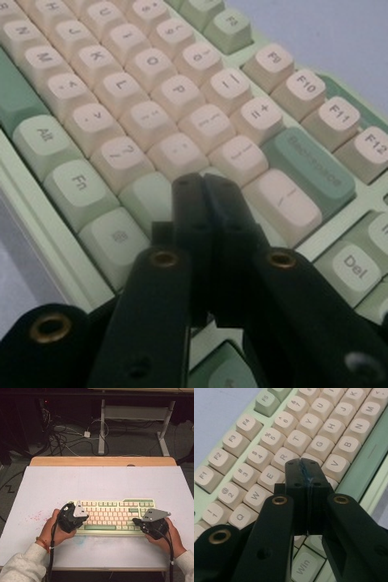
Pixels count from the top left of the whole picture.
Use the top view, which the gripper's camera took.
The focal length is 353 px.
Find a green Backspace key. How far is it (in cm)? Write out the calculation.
Pixel: (309, 165)
Opposite edges: (277, 135), (343, 205)
Size in pixels = √((343 − 277)² + (205 − 135)²) = 96 px
True size ≈ 3.6 cm
Distance = focal length × true size ÷ size in pixels = 353 × 3.6 ÷ 96 = 13.2 cm
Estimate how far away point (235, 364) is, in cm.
9.6
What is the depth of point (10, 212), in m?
0.127
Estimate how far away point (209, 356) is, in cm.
9.9
